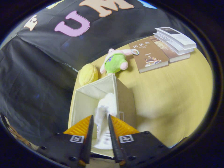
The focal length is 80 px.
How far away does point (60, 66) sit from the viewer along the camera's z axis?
0.734 m

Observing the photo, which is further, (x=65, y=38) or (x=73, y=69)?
(x=73, y=69)

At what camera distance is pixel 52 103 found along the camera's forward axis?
533 millimetres

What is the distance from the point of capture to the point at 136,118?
0.267 metres

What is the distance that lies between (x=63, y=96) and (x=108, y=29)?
85.6 cm

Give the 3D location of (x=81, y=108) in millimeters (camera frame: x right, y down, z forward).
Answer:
(-124, 117, 283)

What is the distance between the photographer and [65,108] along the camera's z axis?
0.615 m

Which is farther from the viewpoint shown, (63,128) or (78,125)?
(63,128)

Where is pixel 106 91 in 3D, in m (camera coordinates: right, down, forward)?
(-0.024, 0.038, 0.323)

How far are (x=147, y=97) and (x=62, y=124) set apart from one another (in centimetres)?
74.8

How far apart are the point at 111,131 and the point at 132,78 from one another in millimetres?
321

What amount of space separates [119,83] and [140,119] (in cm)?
19.0

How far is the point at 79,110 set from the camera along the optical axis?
270 millimetres

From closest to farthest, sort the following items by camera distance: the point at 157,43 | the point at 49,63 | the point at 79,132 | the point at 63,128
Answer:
the point at 79,132 < the point at 157,43 < the point at 63,128 < the point at 49,63

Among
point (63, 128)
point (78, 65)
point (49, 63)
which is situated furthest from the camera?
point (78, 65)

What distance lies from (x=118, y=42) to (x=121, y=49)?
0.569 ft

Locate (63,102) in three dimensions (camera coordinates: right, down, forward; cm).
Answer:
(-47.3, 20.7, 63.1)

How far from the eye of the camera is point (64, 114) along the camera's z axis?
0.585m

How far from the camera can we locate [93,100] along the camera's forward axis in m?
0.360

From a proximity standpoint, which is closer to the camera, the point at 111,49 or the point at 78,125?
the point at 78,125

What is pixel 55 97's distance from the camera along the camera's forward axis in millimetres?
581

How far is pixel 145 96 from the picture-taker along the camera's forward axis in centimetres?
29.6

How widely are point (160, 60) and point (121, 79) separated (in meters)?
0.234
